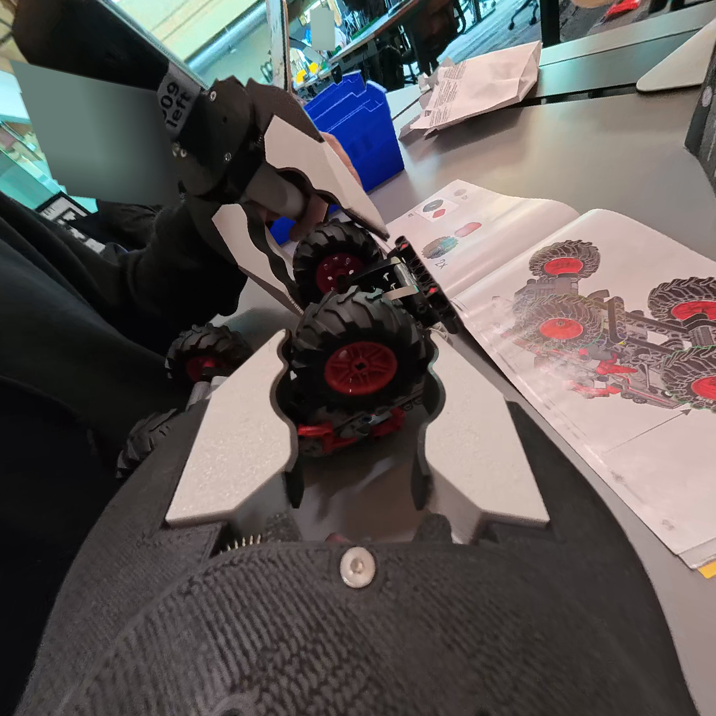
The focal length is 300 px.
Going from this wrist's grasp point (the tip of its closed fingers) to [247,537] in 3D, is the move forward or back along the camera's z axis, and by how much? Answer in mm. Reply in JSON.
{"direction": "back", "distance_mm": 86}

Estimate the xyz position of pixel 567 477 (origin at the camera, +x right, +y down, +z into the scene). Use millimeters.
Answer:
(48, 27, 68)

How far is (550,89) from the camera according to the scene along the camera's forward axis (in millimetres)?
408

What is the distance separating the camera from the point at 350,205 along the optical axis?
166 millimetres

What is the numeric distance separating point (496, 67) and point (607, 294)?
1.493 ft

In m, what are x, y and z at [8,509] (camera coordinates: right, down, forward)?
(-0.193, 0.083, 0.166)

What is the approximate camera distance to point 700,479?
124 mm

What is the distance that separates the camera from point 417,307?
15.1 centimetres

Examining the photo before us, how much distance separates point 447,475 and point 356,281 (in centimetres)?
11.6

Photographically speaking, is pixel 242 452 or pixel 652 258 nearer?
pixel 242 452

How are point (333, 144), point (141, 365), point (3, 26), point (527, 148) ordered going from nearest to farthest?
point (333, 144)
point (141, 365)
point (527, 148)
point (3, 26)

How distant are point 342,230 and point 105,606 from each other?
166 millimetres

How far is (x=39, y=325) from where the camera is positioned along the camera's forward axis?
22.4 centimetres

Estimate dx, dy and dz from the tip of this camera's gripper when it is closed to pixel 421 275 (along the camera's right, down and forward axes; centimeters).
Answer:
(3.5, -3.1, 1.2)

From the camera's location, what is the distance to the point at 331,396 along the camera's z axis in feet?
0.425

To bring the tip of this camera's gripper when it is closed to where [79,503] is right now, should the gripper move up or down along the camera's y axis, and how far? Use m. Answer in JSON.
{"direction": "down", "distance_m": 0.108}

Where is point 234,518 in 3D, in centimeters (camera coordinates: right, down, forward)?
(-2.5, 3.3, 6.2)

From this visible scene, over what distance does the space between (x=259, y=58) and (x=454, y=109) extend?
585.3 cm

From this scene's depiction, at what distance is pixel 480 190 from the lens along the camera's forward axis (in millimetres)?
336

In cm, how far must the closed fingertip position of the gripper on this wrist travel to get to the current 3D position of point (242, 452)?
9.2

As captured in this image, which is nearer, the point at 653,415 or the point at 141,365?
the point at 653,415

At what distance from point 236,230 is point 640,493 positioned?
258mm

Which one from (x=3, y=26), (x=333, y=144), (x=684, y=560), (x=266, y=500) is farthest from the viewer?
(x=3, y=26)

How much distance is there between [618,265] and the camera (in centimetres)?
18.8

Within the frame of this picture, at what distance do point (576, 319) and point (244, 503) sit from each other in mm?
207

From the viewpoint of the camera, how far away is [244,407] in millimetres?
87
